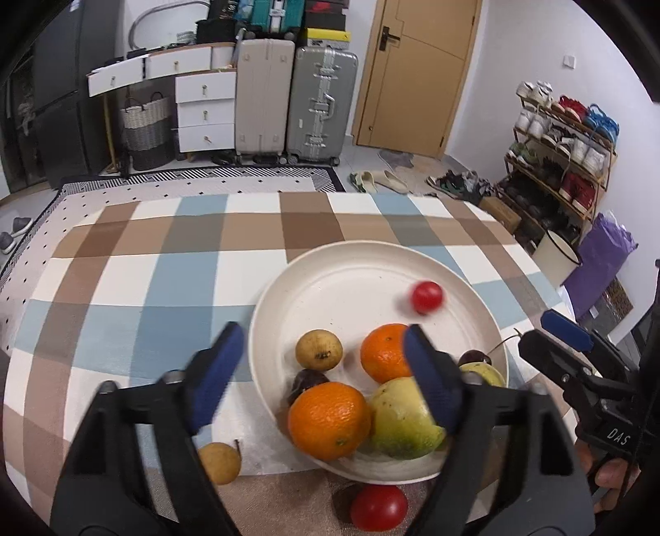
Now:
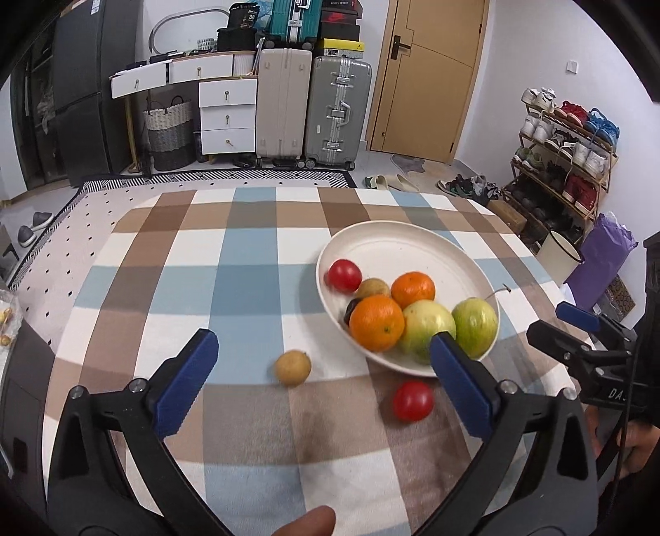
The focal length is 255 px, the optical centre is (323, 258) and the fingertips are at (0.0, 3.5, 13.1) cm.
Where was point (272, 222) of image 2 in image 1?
[215, 243]
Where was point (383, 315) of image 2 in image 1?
[336, 424]
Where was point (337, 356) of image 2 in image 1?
[280, 442]
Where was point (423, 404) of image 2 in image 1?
[393, 513]
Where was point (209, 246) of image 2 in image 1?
[138, 278]
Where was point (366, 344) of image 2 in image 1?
[313, 453]
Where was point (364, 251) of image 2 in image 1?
[331, 283]
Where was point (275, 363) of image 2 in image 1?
[198, 452]
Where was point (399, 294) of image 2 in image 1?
[371, 361]
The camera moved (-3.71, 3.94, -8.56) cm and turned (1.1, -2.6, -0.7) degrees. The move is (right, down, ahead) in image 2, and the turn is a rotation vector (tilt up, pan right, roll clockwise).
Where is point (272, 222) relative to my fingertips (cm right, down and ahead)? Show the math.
Same point in image 1: (215, 243)
Lens distortion: too large to triangulate
Estimated depth ≈ 36.5 cm
Right of the camera ≈ -7.4 cm
Down from the camera ≈ -5.4 cm
Offset = (right, down, depth) - fingertips = (-7.4, -5.4, 36.5) - (0.0, 3.5, 13.1) = (-7.4, -8.9, 23.4) cm
Would closing now pinch that exact spot? no
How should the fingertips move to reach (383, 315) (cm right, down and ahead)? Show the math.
Same point in image 1: (336, 424)
Lens distortion: too large to triangulate
Estimated depth ≈ 19.1 cm
Right of the camera ≈ 4.7 cm
Down from the camera ≈ 4.4 cm
Offset = (right, down, depth) - fingertips = (4.7, 4.4, 19.1) - (0.0, 3.5, 13.1) = (4.7, 0.9, 6.0) cm
Would closing now pinch that exact spot? no
